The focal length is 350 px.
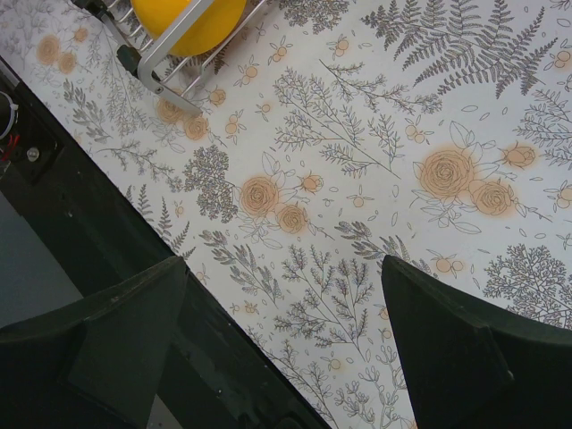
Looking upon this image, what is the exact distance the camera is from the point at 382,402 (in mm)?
302

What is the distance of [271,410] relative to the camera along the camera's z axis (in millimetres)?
335

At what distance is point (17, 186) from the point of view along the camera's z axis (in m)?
0.456

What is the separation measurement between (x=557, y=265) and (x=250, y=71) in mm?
320

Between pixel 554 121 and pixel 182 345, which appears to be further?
pixel 182 345

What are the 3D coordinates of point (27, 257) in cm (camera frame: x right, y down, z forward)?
(-33.1, 5.0, 44.3)

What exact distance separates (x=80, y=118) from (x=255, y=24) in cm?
24.2

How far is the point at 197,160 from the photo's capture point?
0.371 meters

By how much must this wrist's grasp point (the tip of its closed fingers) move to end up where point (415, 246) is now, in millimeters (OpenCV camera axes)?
(112, 5, 151)

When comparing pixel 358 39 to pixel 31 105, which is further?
pixel 31 105

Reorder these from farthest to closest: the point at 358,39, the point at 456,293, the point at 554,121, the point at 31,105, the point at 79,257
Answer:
the point at 31,105
the point at 79,257
the point at 358,39
the point at 554,121
the point at 456,293

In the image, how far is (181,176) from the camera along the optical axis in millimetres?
376

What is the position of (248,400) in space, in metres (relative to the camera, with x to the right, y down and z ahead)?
(-0.038, 0.179, 0.342)

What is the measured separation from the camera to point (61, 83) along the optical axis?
43.9cm

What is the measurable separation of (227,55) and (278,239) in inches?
7.87

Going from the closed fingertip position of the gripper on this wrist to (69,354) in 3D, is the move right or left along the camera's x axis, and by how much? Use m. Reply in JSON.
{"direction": "left", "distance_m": 0.042}

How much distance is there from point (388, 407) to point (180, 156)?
1.033ft

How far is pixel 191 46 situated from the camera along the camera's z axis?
305 mm

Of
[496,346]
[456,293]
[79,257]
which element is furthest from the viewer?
[79,257]

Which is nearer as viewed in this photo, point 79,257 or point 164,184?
point 164,184

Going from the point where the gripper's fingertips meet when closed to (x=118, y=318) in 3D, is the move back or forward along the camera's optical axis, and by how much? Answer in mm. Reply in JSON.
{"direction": "back", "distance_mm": 60}

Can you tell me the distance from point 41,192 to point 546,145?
1.783 ft

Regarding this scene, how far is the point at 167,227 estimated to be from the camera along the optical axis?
379mm

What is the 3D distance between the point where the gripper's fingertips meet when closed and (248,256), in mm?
202

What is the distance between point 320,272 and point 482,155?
0.555 ft

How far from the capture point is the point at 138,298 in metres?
0.101

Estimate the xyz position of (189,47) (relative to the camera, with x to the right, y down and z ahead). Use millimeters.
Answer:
(-86, -150, 306)
